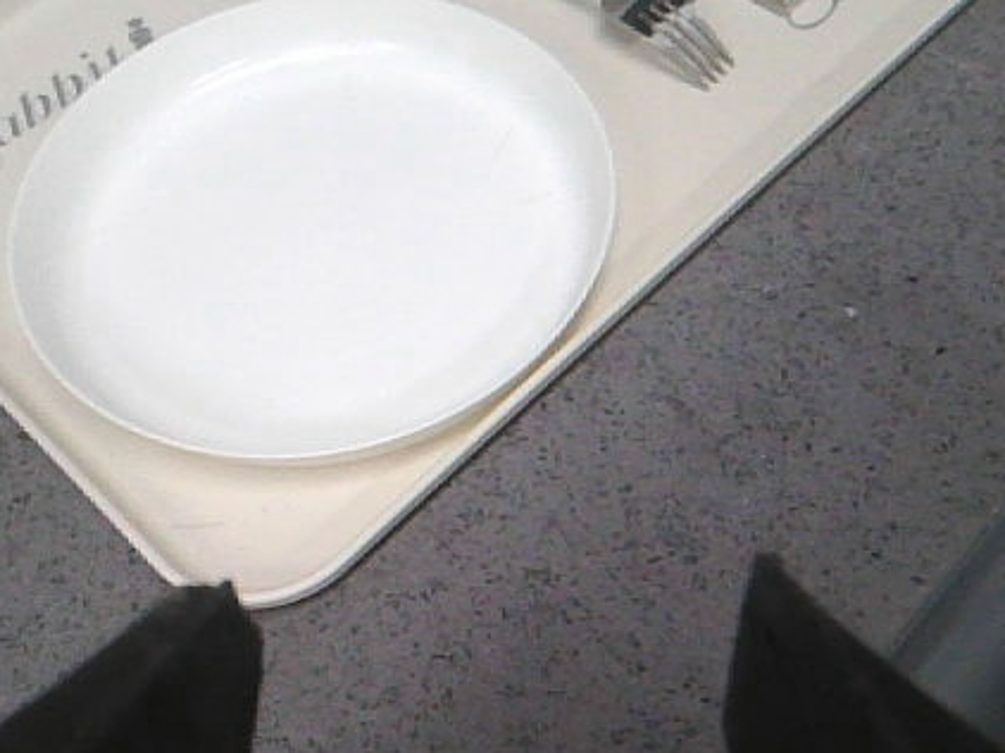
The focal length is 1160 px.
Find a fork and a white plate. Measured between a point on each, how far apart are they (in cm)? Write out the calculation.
Fork: pixel (651, 8), depth ≈ 39.8 cm
White plate: pixel (317, 222), depth ≈ 37.2 cm
Difference across the image ≈ 13.4 cm
Depth difference = 39.8 − 37.2 = 2.6 cm
Straight-line distance = √(difference across the image² + depth difference²) = √(13.4² + 2.6²) = 13.6 cm
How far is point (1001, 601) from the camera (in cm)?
30.5
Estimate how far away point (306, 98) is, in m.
0.40
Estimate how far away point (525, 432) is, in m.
0.33
